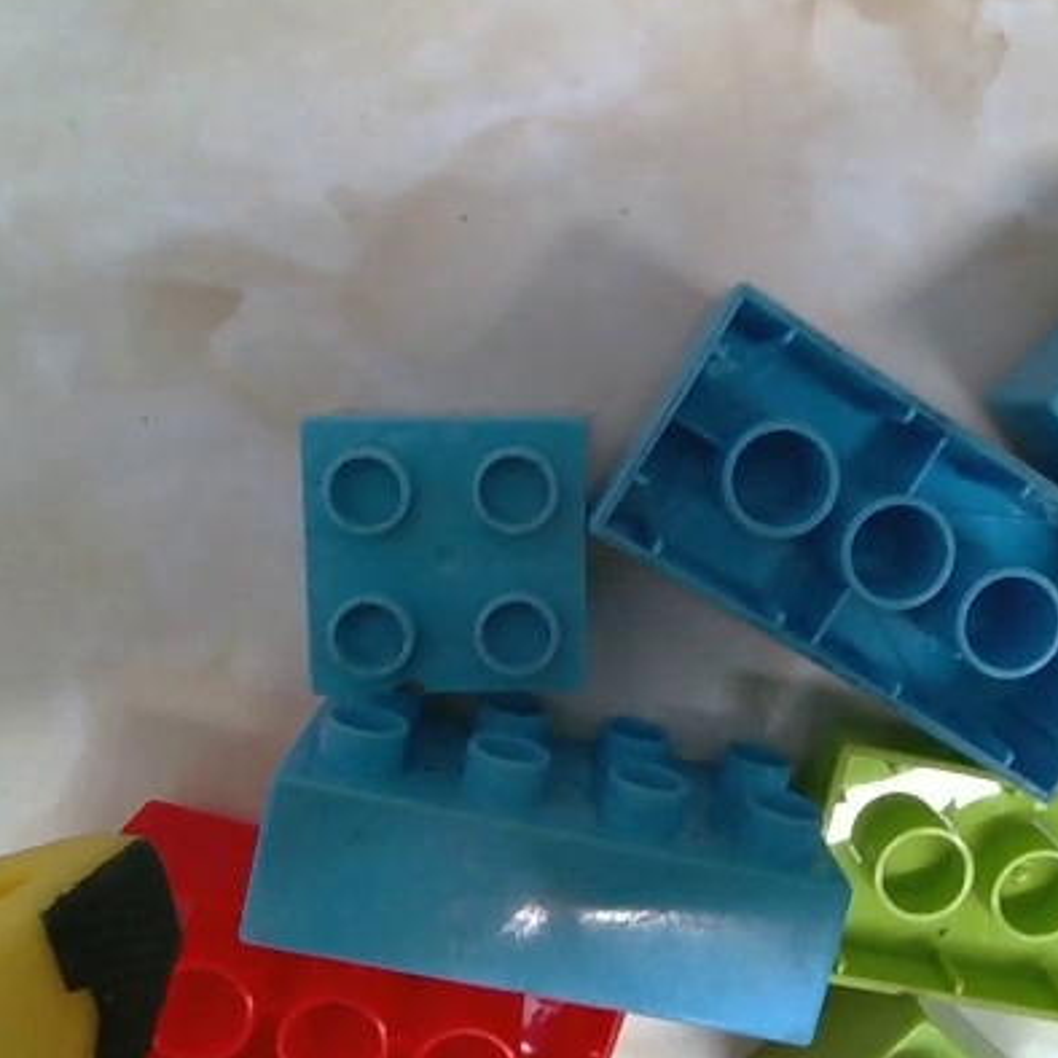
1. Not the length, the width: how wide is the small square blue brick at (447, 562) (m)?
0.031 m
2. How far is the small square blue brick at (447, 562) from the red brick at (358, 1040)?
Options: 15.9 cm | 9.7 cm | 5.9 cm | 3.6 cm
5.9 cm
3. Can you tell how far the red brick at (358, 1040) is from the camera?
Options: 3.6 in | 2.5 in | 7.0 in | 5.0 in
5.0 in
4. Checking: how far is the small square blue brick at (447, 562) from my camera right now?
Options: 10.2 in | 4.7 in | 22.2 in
4.7 in
